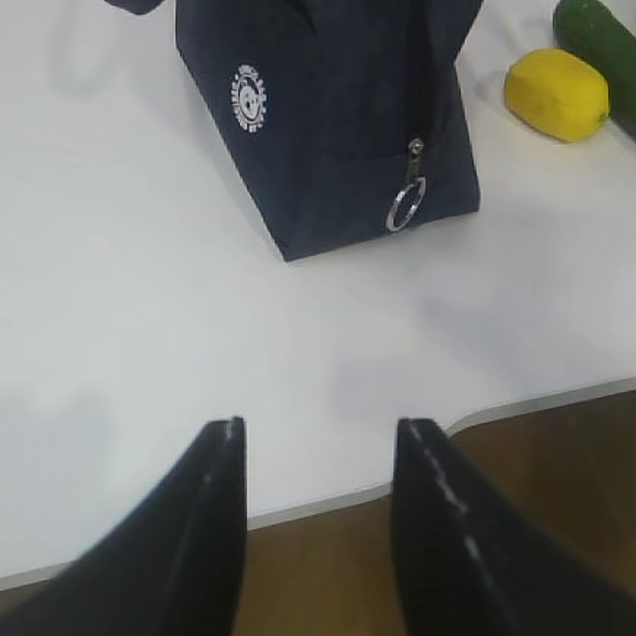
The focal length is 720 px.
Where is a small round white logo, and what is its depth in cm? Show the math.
Position in the image: (250, 98)
Edges: (245, 64), (252, 133)
Apparent size = √((252 - 245)² + (133 - 64)²) = 69 px
Actual size ≈ 3.4 cm
Depth = focal length × actual size / apparent size = 720 × 3.4 / 69 = 35.5 cm
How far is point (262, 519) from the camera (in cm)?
31.2
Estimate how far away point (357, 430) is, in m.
0.333
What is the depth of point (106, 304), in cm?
36.7
